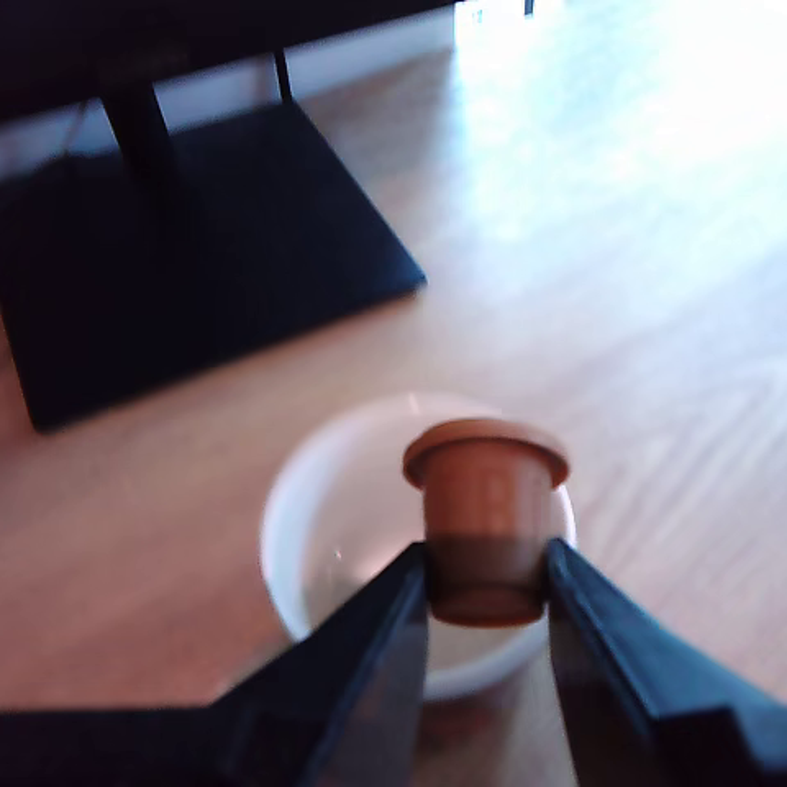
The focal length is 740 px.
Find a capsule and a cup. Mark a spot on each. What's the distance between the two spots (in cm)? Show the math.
Capsule: pixel (484, 517), depth: about 11.8 cm
Cup: pixel (307, 551), depth: about 21.2 cm
Gap across the image: about 5.2 cm
Depth gap = 21.2 - 11.8 = 9.4 cm
Total distance = sqrt(gap across the image^2 + depth gap^2) = sqrt(5.2^2 + 9.4^2) = 10.7 cm
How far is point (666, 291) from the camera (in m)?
0.373
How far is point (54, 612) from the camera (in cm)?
27.0
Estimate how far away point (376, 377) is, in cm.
33.8
